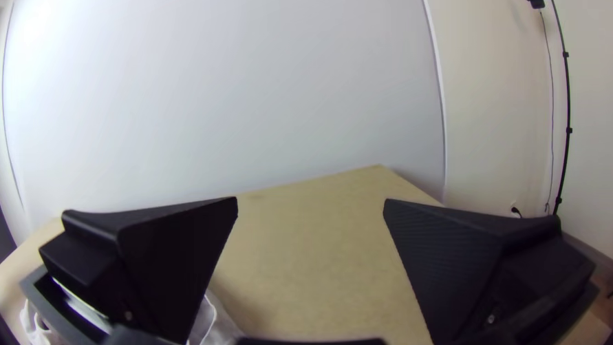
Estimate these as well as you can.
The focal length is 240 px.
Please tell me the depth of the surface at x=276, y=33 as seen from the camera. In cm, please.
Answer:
Approx. 50.4 cm.
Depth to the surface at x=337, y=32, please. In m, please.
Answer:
Approx. 0.525 m.
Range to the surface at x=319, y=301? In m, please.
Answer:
Approx. 0.228 m.
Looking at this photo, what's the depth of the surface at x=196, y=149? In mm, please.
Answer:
Approx. 555 mm.
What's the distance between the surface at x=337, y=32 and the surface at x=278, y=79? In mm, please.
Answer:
Approx. 197 mm.
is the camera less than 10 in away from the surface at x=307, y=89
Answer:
Nope.
